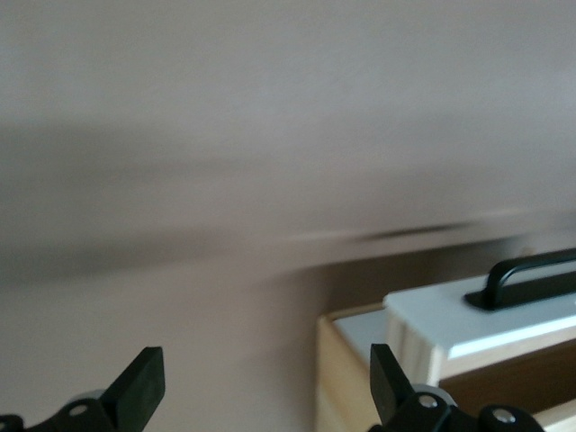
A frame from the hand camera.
[INFO] camera proximity the spot at (481,20) vs the spot at (467,182): the spot at (481,20)
[INFO] d(the spot at (83,24), the white panel at (476,319)): 36.8 cm
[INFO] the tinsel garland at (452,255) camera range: tinsel garland not found
[INFO] tape position in the image: not visible
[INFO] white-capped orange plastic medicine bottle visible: no
[INFO] the spot at (261,407) rearward offset from the spot at (404,393): 33.2 cm
[INFO] handle pixel: (533,290)
